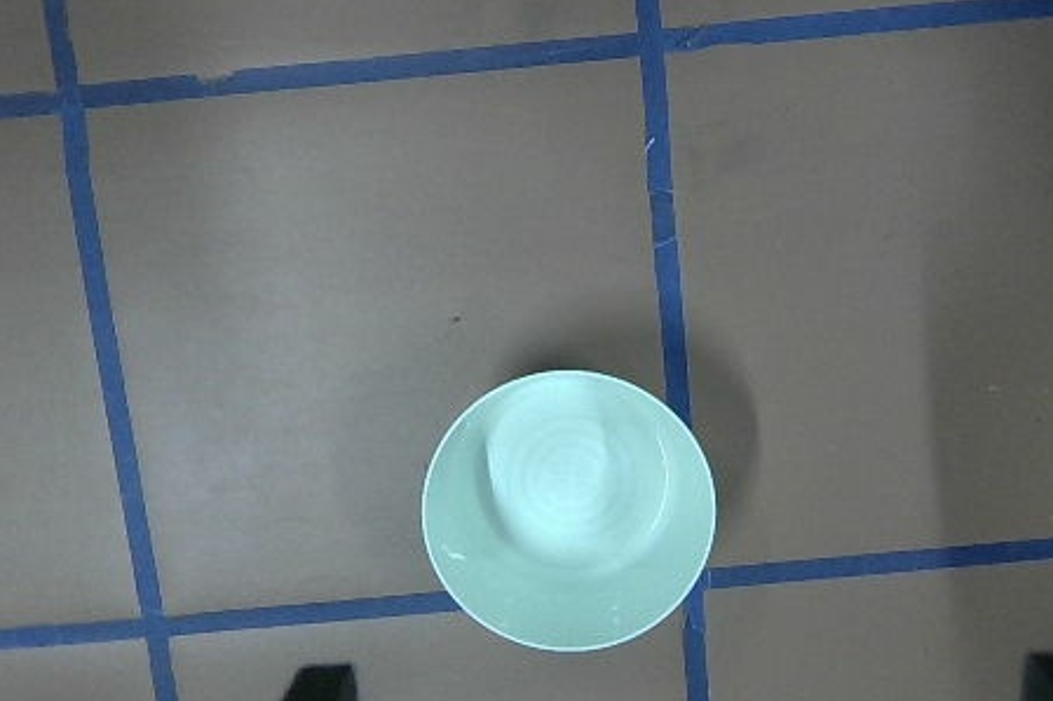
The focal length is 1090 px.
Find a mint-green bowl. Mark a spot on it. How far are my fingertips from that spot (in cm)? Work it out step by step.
Where the fingertips would meet: at (683, 683), depth ≈ 16.0 cm
Mint-green bowl: at (568, 512), depth ≈ 48.3 cm
Forward = object depth - fingertip depth = 48.3 - 16.0 = 32.3 cm
Right of the fingertips ≈ -2.7 cm
Down from the fingertips ≈ 4.0 cm
Distance = √(forward² + right² + down²) = √(32.3² + (-2.7)² + 4.0²) = 32.7 cm
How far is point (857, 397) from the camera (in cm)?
47.8
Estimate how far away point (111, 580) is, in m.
0.490
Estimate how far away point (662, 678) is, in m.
0.500
